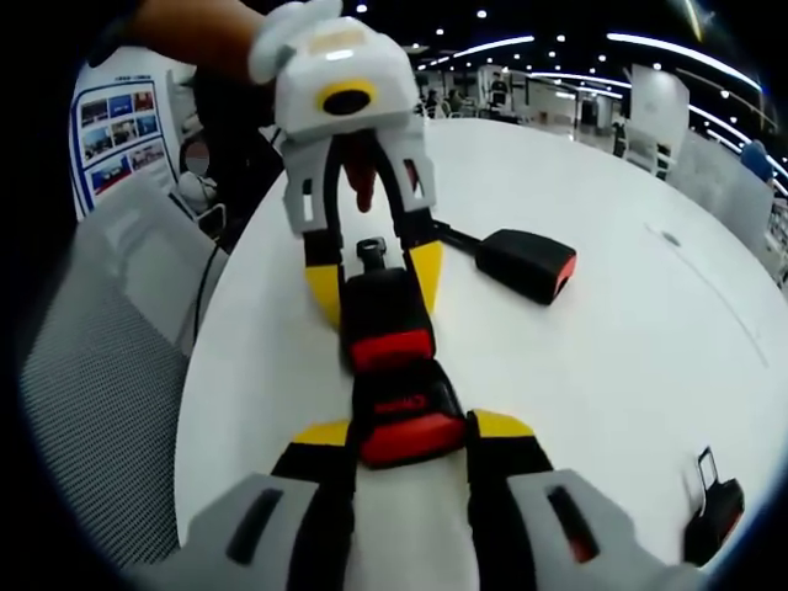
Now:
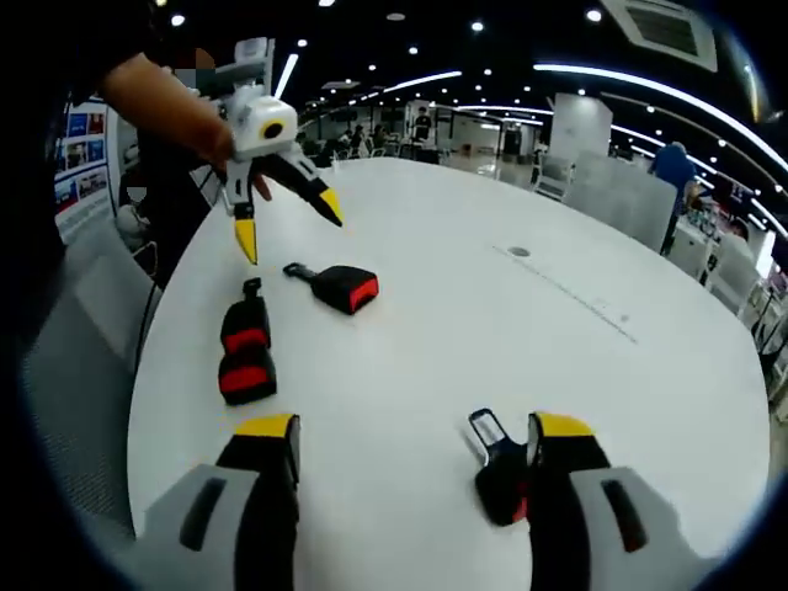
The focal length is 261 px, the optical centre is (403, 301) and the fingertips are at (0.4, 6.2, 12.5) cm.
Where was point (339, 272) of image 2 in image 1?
[520, 242]
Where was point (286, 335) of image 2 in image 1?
[449, 325]
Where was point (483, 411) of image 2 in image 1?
[706, 451]
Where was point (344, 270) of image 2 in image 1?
[525, 238]
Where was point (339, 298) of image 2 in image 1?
[535, 279]
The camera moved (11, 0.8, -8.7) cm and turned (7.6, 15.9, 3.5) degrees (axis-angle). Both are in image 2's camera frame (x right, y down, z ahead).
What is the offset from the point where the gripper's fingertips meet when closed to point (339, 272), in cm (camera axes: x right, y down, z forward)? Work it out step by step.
In image 1: (520, 242)
Lens distortion: too large to triangulate
Depth ≈ 29.5 cm
Right of the camera ≈ -7.5 cm
Down from the camera ≈ -3.4 cm
Offset = (right, down, depth) - fingertips = (-7.5, -3.4, 29.5) - (0.4, 6.2, 12.5) = (-7.9, -9.6, 17.0) cm
Between the fingers? no
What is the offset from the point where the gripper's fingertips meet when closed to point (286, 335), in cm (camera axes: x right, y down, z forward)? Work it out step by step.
In image 1: (449, 325)
Lens distortion: too large to triangulate
Depth ≈ 24.8 cm
Right of the camera ≈ -12.1 cm
Down from the camera ≈ 3.5 cm
Offset = (right, down, depth) - fingertips = (-12.1, 3.5, 24.8) - (0.4, 6.2, 12.5) = (-12.5, -2.7, 12.3) cm
Between the fingers? no
